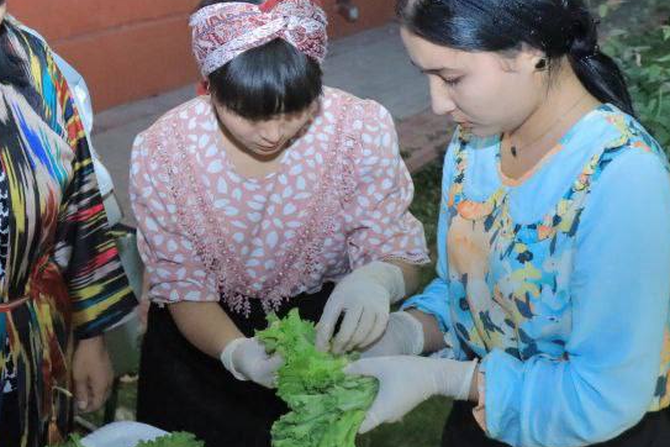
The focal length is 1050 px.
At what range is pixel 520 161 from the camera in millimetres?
1950

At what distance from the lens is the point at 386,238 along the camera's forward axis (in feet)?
8.63

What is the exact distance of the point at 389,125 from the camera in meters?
2.62

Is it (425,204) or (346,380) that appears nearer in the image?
(346,380)

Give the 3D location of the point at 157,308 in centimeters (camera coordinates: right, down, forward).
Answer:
(-47, 22, 272)

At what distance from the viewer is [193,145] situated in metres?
2.48

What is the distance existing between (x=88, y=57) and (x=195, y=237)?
4.75 metres

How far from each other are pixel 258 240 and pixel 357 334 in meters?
0.44

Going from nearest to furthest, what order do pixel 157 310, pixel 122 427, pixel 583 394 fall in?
1. pixel 583 394
2. pixel 122 427
3. pixel 157 310

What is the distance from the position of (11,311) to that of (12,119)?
418 millimetres

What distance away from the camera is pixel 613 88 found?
1.95 m

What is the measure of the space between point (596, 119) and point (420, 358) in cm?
55

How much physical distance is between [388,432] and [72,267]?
2305 millimetres

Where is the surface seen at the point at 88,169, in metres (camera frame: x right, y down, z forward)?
(-0.58, -0.13, 2.41)

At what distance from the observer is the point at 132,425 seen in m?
2.23

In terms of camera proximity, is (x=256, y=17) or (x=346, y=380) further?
(x=256, y=17)

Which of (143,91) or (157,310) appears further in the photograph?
(143,91)

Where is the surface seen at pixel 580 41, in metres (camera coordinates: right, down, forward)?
(0.43, -0.32, 1.93)

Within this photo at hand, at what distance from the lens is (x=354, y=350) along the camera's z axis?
225 cm

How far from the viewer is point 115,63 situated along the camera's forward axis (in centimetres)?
724

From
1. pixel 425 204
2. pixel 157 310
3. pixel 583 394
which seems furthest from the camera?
pixel 425 204

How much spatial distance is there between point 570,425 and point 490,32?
68 cm

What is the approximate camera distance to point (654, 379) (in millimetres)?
1858
